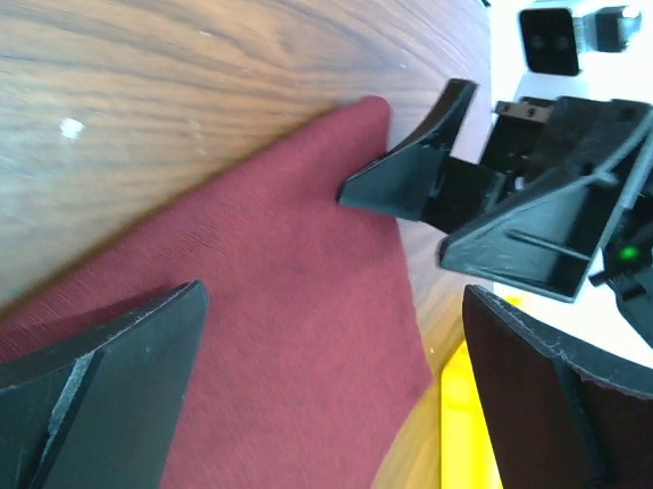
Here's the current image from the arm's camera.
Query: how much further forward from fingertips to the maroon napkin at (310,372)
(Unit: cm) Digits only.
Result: 1.8
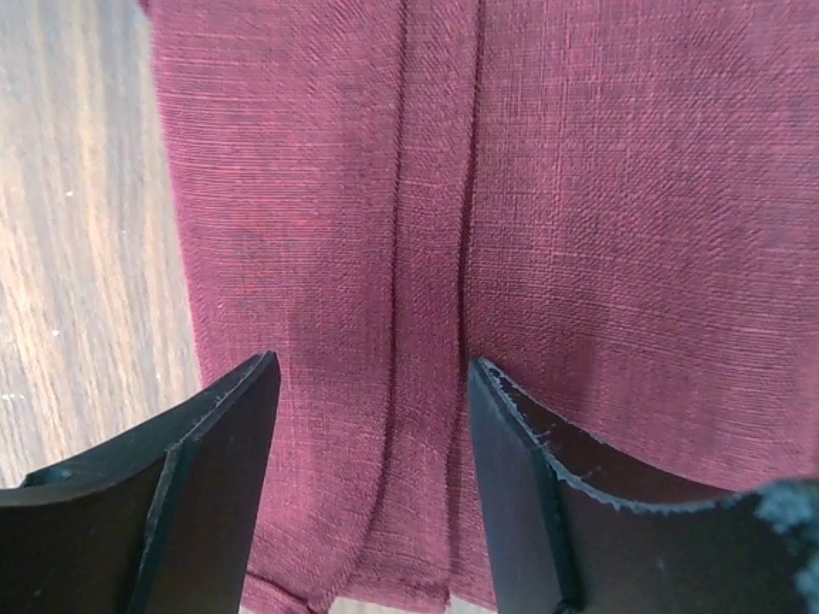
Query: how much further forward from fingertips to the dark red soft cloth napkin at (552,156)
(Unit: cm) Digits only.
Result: 2.5
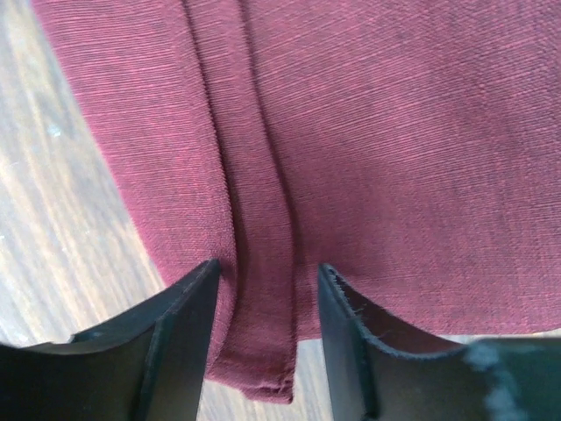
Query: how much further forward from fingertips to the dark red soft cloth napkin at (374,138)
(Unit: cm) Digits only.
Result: 1.9
